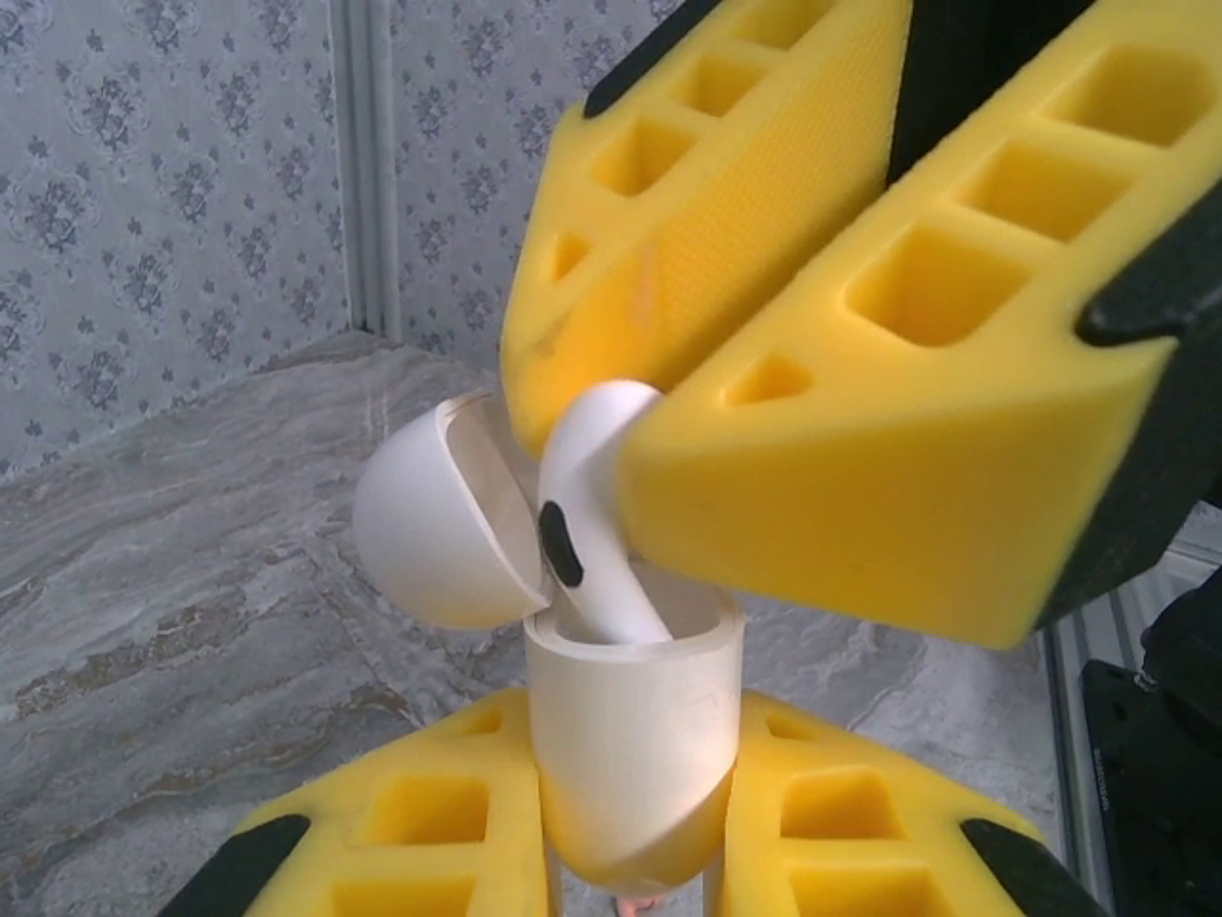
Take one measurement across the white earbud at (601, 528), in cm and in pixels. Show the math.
Physical size ≈ 2.3 cm
Opposite edges: (594, 387), (607, 643)
Apparent size = √((607 − 594)² + (643 − 387)²) = 256 px
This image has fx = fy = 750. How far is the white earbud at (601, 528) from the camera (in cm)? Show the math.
Depth = focal length × physical size / apparent size = 750 × 2.3 / 256 = 6.7 cm
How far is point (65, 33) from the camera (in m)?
0.510
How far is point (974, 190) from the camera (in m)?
0.062
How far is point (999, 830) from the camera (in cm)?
6.0
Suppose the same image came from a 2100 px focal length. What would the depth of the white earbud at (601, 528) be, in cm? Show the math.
Depth = focal length × physical size / apparent size = 2100 × 2.3 / 256 = 18.9 cm
